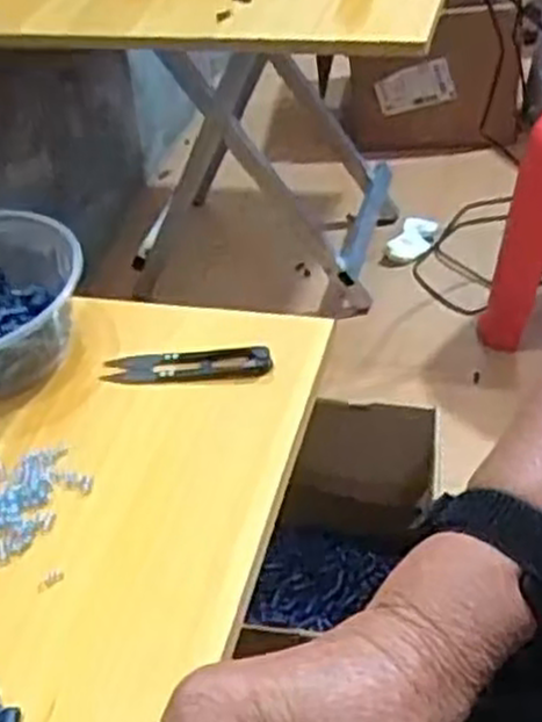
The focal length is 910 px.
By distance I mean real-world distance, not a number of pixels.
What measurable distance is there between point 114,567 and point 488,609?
22.8 centimetres

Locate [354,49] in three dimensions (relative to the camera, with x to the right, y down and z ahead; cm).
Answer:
(7.9, -29.3, 86.8)

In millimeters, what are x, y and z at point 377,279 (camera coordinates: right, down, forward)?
(163, -124, 1387)

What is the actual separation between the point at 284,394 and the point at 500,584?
0.803 ft

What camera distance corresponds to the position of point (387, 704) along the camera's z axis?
0.270 m

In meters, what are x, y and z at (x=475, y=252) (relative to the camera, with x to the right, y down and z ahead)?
(0.326, -0.172, 1.447)

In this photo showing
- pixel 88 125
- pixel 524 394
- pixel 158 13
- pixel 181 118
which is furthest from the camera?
pixel 181 118

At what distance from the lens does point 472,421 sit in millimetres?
1145

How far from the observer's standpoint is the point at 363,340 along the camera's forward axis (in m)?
1.303

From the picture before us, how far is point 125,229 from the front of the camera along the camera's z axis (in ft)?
5.305

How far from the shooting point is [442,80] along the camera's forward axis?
1548 mm

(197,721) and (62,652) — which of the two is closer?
(197,721)

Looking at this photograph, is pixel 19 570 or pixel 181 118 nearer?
pixel 19 570

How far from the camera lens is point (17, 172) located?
144.7 centimetres

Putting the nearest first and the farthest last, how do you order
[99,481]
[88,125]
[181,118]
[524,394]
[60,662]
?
[60,662] < [99,481] < [524,394] < [88,125] < [181,118]

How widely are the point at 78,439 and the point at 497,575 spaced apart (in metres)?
0.295

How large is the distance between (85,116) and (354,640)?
1324 millimetres

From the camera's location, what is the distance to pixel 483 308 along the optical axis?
1306 millimetres

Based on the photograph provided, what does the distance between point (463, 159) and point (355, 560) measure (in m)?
0.874

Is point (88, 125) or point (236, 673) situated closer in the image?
point (236, 673)

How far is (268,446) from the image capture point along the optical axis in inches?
19.86

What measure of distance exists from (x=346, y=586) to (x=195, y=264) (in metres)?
0.613

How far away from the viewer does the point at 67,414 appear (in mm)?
540
